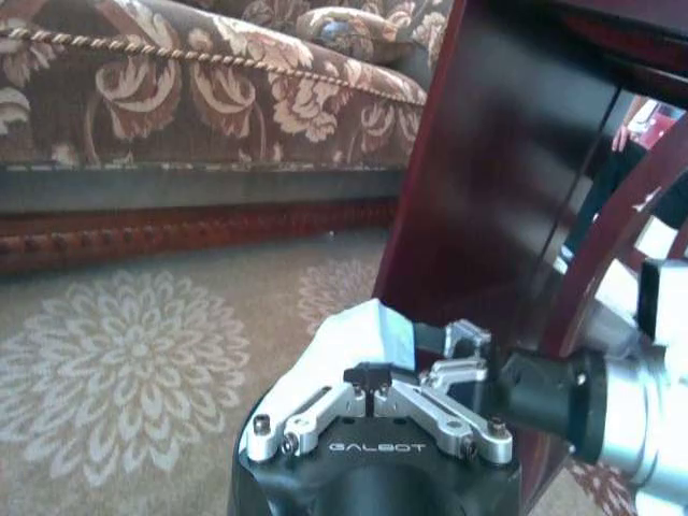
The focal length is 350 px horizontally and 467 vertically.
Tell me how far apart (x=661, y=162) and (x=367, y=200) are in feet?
2.823

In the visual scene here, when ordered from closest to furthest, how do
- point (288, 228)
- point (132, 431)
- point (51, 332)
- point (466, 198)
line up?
point (132, 431) < point (51, 332) < point (466, 198) < point (288, 228)

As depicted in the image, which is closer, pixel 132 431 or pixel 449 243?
pixel 132 431

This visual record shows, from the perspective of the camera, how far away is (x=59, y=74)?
21.44 inches

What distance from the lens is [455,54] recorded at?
25.25 inches

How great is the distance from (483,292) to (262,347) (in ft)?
2.501

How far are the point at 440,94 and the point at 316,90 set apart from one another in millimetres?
322

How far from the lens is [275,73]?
2.541 ft

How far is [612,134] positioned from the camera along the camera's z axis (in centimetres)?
140.0

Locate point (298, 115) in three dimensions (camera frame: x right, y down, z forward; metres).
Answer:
(-0.122, -0.261, 0.832)

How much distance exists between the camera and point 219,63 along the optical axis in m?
0.694

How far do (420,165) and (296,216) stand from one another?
45.1 cm

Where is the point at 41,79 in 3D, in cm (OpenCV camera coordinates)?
(-47.2, -21.0, 53.2)

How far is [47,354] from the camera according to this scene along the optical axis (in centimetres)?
65.8

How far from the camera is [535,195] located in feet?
3.745

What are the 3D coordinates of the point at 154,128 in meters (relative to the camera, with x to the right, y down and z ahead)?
(-0.364, -0.187, 0.649)

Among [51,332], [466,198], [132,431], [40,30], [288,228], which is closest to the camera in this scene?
[40,30]

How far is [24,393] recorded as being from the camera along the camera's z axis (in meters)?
0.596

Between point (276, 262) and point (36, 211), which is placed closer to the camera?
point (36, 211)

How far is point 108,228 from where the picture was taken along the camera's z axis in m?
0.733

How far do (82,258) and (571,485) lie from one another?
116.3cm

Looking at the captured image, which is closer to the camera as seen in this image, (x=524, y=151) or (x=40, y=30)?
(x=40, y=30)

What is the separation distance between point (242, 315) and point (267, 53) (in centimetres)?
47.1
